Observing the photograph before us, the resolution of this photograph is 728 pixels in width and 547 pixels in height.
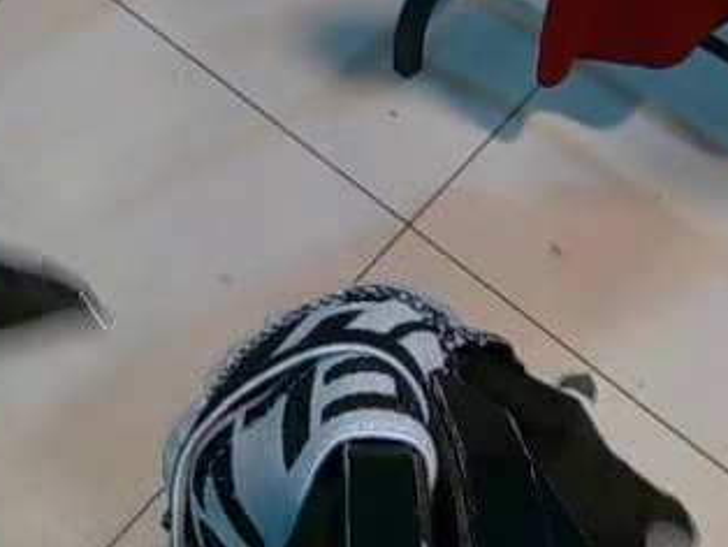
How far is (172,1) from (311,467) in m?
1.004

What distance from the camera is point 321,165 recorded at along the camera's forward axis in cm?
93.5

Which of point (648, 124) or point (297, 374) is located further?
point (648, 124)

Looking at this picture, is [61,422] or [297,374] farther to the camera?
[61,422]

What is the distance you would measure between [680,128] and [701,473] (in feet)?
1.113

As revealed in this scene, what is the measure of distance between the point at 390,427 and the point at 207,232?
2.757ft

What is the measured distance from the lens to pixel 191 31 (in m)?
1.004

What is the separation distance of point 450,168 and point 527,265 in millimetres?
126

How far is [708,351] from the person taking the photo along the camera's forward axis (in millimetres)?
841

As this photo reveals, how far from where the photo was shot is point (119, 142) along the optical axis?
0.956 m

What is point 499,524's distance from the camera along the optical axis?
0.078 m

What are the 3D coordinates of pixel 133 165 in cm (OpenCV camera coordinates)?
(-23.7, -11.1, 94.5)

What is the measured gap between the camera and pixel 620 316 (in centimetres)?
85.9

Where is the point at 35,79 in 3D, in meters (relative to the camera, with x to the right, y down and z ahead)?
(-0.355, -0.210, 0.991)

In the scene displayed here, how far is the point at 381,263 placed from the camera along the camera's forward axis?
2.944 feet

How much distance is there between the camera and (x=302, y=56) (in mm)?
982

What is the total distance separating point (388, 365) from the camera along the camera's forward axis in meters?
0.109

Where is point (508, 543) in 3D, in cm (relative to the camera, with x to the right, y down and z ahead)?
(1.2, 2.2, 7.6)

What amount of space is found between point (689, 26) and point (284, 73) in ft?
1.413

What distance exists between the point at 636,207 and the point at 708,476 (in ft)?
0.850
